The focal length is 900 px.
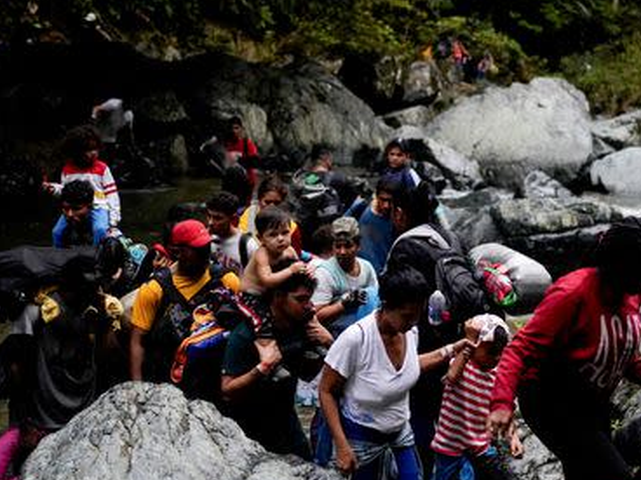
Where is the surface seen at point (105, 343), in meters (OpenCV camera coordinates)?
(-1.24, 0.61, 5.54)

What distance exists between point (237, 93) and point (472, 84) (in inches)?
294

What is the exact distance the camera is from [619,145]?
20.2 metres

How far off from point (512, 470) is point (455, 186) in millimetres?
11699

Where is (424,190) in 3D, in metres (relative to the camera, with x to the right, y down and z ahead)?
(0.65, -0.31, 5.61)

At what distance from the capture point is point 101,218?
7.31m

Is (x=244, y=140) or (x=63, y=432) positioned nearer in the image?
(x=63, y=432)

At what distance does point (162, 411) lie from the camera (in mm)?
5272

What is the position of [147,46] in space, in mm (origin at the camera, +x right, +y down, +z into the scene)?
(-3703, -4236, 20452)

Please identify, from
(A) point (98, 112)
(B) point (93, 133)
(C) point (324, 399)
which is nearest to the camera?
(C) point (324, 399)

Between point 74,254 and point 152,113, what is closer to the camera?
point 74,254

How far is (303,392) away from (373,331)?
7.74 ft

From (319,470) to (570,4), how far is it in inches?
1018

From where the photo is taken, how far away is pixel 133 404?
17.3 ft

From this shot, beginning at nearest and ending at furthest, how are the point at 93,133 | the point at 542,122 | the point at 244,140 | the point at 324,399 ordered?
the point at 324,399 < the point at 93,133 < the point at 244,140 < the point at 542,122

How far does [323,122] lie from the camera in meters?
18.4

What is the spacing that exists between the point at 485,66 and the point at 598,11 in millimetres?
7141

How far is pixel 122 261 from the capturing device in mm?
5805

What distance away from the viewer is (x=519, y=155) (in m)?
18.6

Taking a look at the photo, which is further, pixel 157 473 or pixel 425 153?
pixel 425 153

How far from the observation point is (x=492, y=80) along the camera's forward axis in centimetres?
2431

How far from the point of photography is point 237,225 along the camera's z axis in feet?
23.7

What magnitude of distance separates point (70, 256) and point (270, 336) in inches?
47.0
